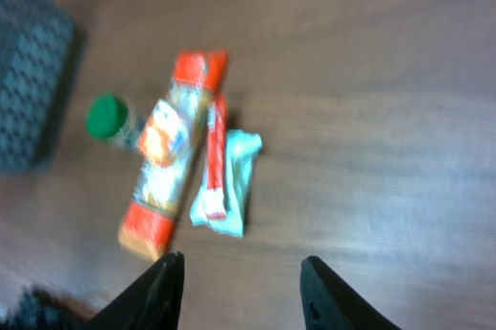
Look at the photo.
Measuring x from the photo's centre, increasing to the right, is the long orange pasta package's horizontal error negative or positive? Negative.
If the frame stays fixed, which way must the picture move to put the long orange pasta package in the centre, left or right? Right.
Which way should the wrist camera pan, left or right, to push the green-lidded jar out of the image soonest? Right.
